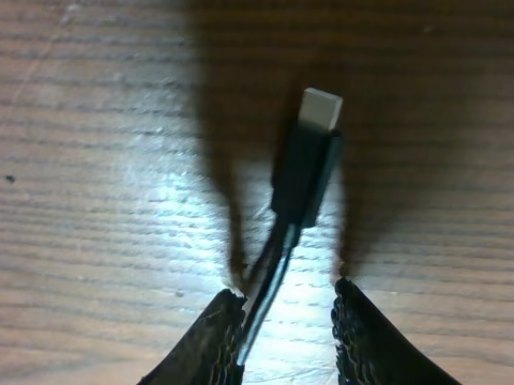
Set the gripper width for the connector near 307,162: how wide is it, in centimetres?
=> roughly 1.1 centimetres
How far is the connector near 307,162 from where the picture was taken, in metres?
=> It's roughly 0.076 metres from the lens.
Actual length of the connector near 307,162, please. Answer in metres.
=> Somewhere around 0.031 metres.
